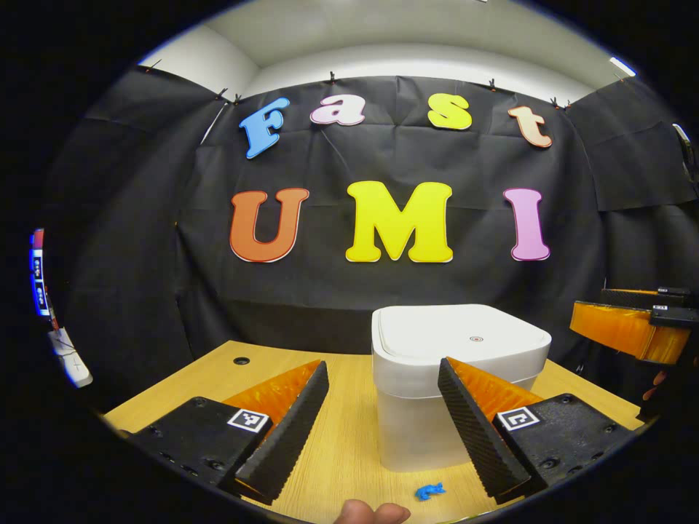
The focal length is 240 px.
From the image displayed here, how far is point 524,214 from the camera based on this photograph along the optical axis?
2.001 ft

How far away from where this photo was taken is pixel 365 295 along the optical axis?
0.711 m

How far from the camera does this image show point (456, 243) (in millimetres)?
668

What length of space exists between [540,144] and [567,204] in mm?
318

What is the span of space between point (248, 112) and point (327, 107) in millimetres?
383

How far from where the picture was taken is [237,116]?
2.560 ft

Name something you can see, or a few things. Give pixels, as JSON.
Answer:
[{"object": "wooden desk", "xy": [349, 444]}, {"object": "white bin", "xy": [419, 380]}, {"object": "small blue scrap", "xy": [429, 490]}]

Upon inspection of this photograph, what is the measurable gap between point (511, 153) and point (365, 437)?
3.543 ft

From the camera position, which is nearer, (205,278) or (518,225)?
(518,225)

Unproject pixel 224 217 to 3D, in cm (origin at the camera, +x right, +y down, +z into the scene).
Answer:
(-47.9, -19.0, 77.8)

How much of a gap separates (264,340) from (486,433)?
2.682ft

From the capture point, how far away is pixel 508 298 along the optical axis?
64.4cm

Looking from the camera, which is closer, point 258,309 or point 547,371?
point 547,371

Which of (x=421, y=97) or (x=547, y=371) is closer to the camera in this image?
(x=547, y=371)

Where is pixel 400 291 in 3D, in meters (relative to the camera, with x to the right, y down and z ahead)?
(0.155, 0.103, 0.692)

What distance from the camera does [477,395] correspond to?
0.084 meters

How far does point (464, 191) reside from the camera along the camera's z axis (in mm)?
666

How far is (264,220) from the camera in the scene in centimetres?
76.5
